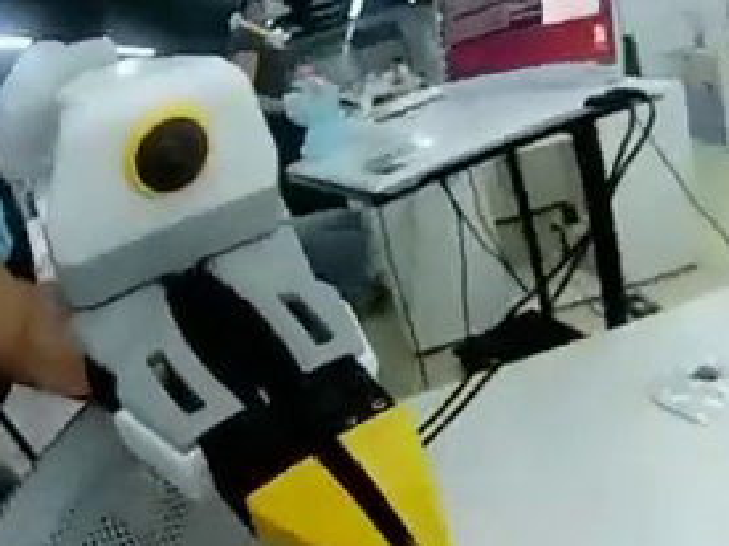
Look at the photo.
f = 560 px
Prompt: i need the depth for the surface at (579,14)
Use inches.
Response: 17.6 inches.

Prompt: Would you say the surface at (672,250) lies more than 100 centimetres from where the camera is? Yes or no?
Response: yes

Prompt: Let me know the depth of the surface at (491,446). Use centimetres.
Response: About 34.6 centimetres from the camera.

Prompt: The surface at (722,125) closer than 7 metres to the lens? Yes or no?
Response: yes

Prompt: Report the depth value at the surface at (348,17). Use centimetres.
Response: It's about 502.1 centimetres away.

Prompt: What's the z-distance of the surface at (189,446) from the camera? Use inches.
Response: Looks like 5.4 inches.

